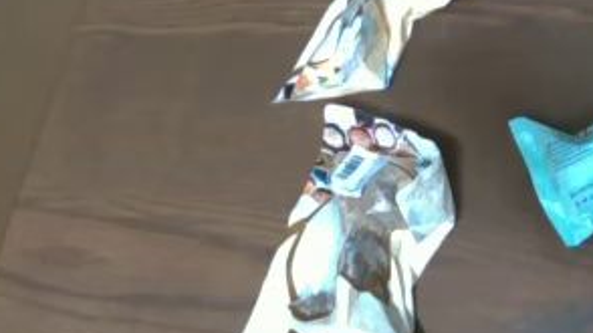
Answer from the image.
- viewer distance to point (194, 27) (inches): 24.4
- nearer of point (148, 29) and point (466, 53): point (466, 53)
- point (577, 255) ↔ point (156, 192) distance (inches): 13.3
